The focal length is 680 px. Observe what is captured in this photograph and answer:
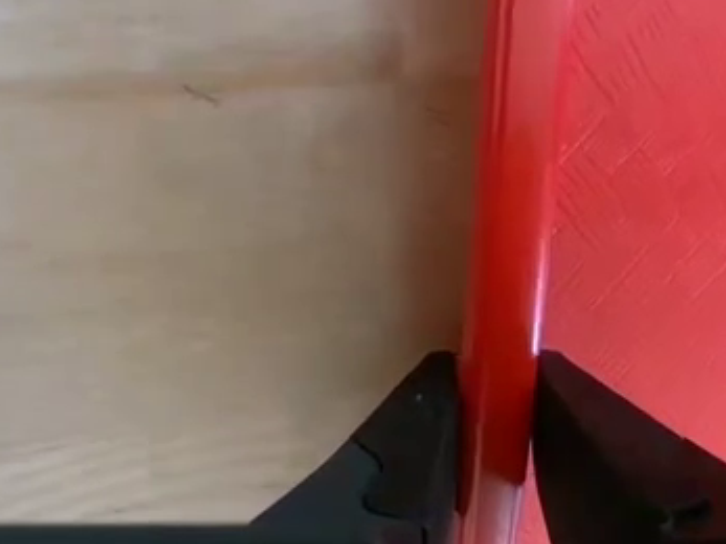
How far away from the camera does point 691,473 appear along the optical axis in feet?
0.209

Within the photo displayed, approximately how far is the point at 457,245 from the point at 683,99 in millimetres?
42

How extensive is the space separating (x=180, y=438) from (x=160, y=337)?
16mm

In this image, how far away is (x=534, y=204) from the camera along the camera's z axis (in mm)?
92

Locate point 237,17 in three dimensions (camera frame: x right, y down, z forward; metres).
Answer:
(-0.015, -0.030, 0.081)

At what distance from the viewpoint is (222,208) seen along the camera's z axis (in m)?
0.089

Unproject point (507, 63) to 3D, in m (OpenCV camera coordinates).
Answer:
(0.019, -0.028, 0.088)

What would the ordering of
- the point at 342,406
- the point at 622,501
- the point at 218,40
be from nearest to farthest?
the point at 622,501 < the point at 218,40 < the point at 342,406

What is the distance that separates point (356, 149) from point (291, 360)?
0.104 feet

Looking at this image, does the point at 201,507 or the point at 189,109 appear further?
the point at 201,507

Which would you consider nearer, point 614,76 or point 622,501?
point 622,501

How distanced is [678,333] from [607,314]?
1.4 centimetres

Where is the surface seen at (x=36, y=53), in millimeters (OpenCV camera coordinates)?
(-36, -24, 78)

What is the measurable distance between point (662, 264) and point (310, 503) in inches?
2.89

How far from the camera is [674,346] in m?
0.111

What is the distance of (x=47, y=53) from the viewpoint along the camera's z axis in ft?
0.257

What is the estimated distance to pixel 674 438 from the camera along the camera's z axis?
7.1cm

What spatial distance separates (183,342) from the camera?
0.309 feet

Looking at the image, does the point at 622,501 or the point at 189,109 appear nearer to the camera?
the point at 622,501

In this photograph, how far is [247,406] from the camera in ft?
0.329

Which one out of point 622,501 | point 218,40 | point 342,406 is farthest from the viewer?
point 342,406

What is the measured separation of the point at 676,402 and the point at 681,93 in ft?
0.172

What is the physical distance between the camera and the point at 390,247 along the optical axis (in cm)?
9.6
